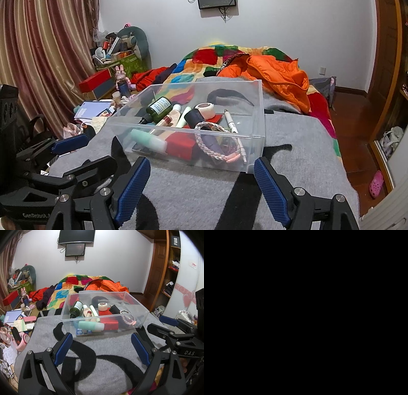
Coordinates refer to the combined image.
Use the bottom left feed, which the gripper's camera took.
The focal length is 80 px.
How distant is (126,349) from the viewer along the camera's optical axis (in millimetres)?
188

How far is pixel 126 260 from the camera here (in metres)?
1.612

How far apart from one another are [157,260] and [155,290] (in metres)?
0.921

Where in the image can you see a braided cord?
[128,319]

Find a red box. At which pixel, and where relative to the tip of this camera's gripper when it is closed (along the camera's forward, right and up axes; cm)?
(110,323), offset (7.7, 2.3, 0.4)

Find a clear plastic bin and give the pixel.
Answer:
(81, 319)

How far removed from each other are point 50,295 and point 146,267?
2.537 metres

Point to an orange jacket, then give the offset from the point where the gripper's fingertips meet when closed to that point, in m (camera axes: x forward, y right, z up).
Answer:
[108,284], offset (0.447, 0.050, 0.245)

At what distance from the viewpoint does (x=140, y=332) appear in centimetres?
24.5

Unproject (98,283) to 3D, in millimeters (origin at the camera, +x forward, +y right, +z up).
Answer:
(618, -33, 238)

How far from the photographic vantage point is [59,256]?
1.143 meters

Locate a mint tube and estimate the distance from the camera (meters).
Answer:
(89, 326), 0.195 meters

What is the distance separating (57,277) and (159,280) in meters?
2.560

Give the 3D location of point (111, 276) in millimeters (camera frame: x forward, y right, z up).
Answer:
(1800, 224, 897)

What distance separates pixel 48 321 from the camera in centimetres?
24.4

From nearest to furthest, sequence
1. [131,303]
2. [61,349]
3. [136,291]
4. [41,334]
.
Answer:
[61,349] < [41,334] < [131,303] < [136,291]

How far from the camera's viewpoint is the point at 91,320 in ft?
0.604

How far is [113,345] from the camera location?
198 millimetres

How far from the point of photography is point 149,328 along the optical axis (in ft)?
0.395

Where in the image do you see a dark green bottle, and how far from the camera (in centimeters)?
[76, 308], 26.7 centimeters

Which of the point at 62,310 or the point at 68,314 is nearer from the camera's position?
the point at 62,310

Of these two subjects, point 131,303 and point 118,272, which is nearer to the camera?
point 131,303

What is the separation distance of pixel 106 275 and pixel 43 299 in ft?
4.971
